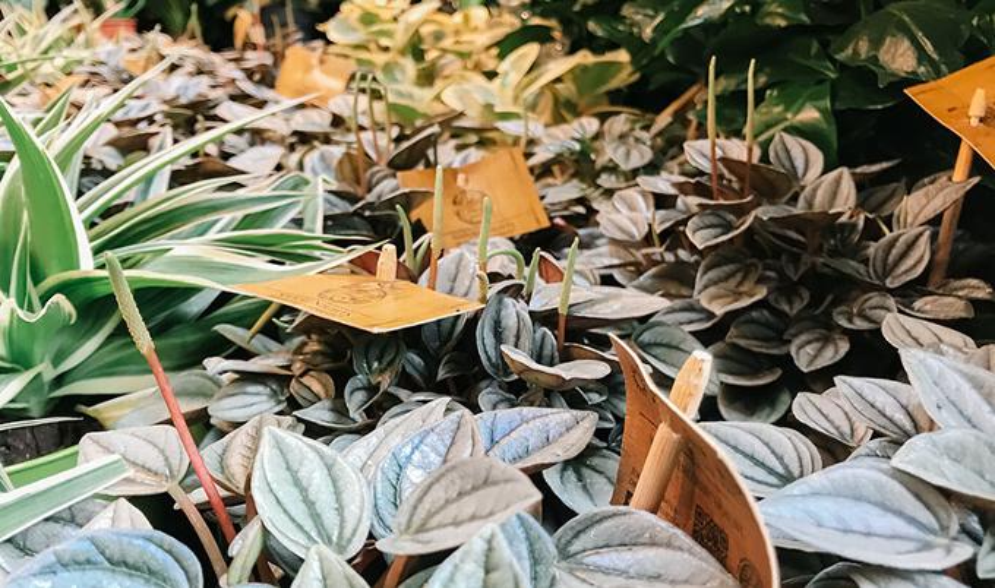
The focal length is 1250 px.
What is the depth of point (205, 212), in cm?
61.0
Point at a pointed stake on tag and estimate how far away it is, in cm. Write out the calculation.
Position in the image: (957, 205)
Edges: (934, 285), (981, 88)
Size in pixels = sqrt((981 - 934)**2 + (285 - 88)**2) = 203 px
True size ~ 8.4 cm
Distance = focal length * true size / size in pixels = 1250 * 8.4 / 203 = 51.7 cm
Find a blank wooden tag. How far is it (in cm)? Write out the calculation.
Position in the image: (471, 193)
Edges: (401, 186), (537, 196)
Size in pixels = sqrt((537 - 401)**2 + (196 - 186)**2) = 136 px
True size ~ 6.8 cm
Distance = focal length * true size / size in pixels = 1250 * 6.8 / 136 = 62.5 cm
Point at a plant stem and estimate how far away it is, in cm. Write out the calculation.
Position in the image: (713, 130)
Edges: (711, 56), (714, 199)
Size in pixels = sqrt((714 - 711)**2 + (199 - 56)**2) = 143 px
True size ~ 6.3 cm
Distance = focal length * true size / size in pixels = 1250 * 6.3 / 143 = 55.1 cm
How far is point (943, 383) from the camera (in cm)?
37.2
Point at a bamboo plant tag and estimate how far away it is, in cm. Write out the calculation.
Position in the image: (362, 300)
Edges: (233, 288), (482, 306)
Size in pixels = sqrt((482 - 233)**2 + (306 - 288)**2) = 250 px
True size ~ 9.1 cm
Distance = focal length * true size / size in pixels = 1250 * 9.1 / 250 = 45.5 cm
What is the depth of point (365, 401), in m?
0.451
